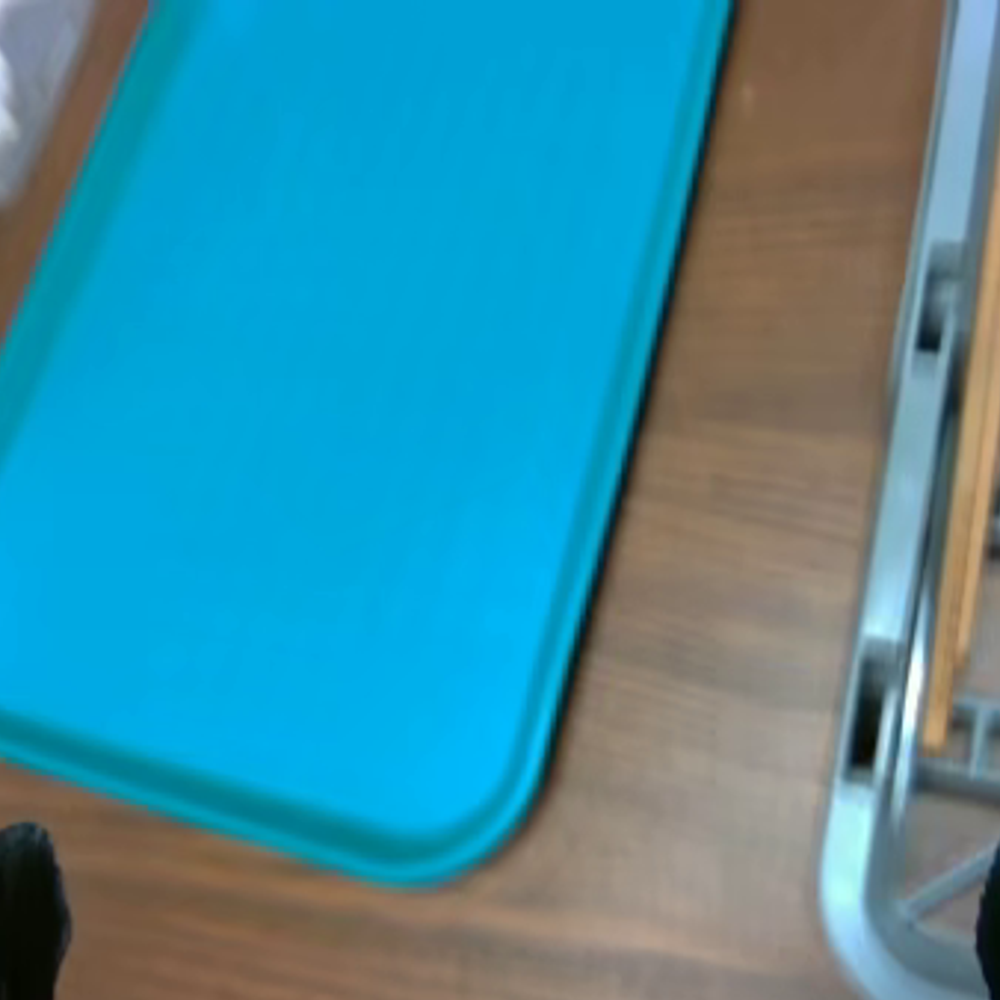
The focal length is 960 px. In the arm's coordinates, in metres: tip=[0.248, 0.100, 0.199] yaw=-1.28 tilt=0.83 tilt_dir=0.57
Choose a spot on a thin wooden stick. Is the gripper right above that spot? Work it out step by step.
Thin wooden stick: at (995, 309)
Spot straight below the gripper: (728, 890)
Gap right in the image ≈ 0.094 m
Gap up in the image ≈ 0.163 m
Image right, in the arm's axes = (cos(yaw), sin(yaw)) = (cos(-1.28), sin(-1.28)) = (0.287, -0.958)
Image up, in the arm's axes = (-sin(yaw), cos(yaw)) = (0.958, 0.287)
Move = gap right * image right + gap up * image up = 0.094 * (0.287, -0.958) + 0.163 * (0.958, 0.287) = (0.183, -0.043) m
Target = tip + move = (0.248, 0.100) + (0.183, -0.043) = (0.431, 0.057) m
Length of the move = sqrt(0.183^2 + (-0.043)^2) = 0.188 m
Lined up (within 0.02 m)? 0.188 >= 0.02, so no
